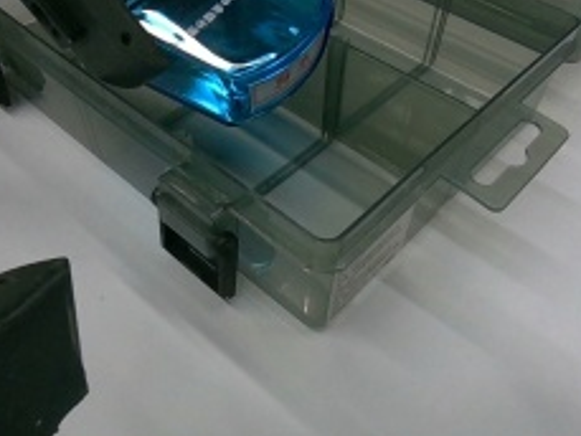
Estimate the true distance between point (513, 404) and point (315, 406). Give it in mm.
Approximately 51 millimeters
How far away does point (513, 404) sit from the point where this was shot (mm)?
Approximately 137 millimeters
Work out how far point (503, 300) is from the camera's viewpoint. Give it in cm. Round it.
Approximately 16 centimeters
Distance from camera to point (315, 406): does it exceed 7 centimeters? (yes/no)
Yes
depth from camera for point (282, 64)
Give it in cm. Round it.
Approximately 14 centimeters
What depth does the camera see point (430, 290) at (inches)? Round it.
Approximately 6 inches
